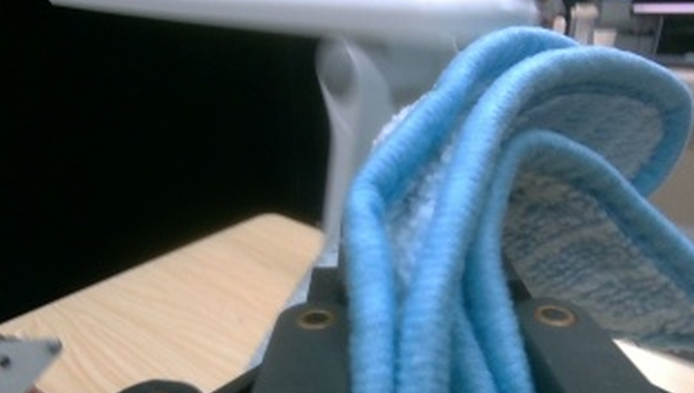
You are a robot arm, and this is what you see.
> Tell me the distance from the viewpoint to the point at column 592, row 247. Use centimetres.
Maybe 12 centimetres.
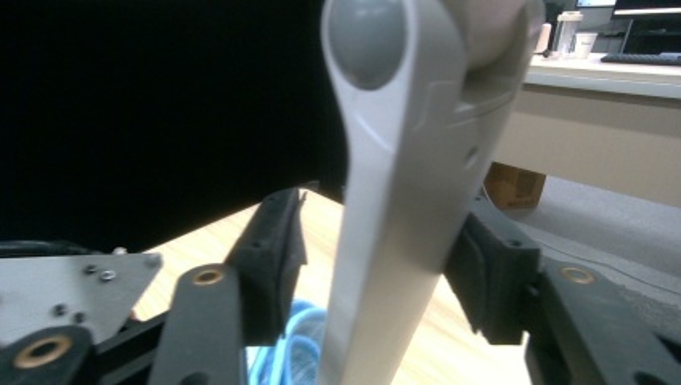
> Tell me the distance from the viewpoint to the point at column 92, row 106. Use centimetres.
Maybe 59 centimetres.
